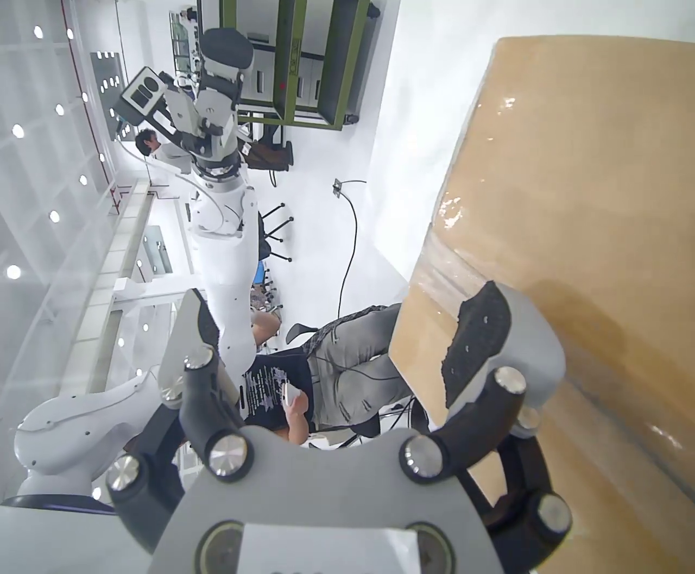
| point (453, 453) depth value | 55 mm |
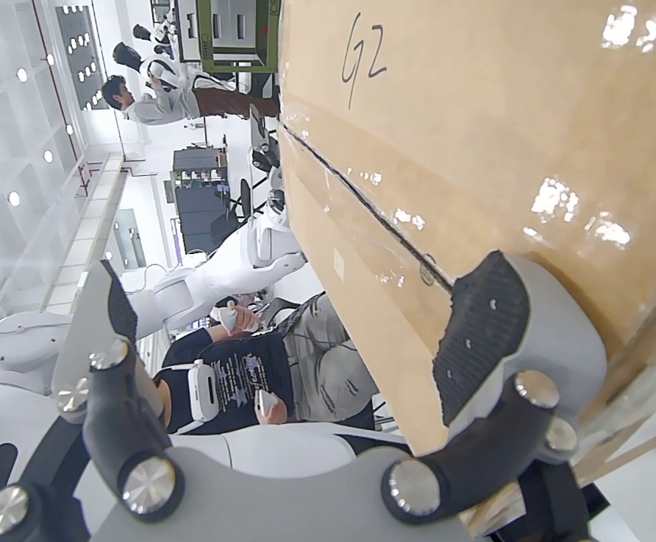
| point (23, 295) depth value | 4452 mm |
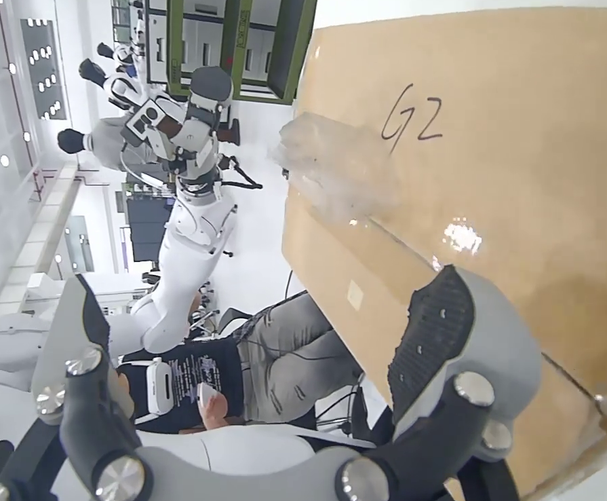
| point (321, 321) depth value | 1060 mm |
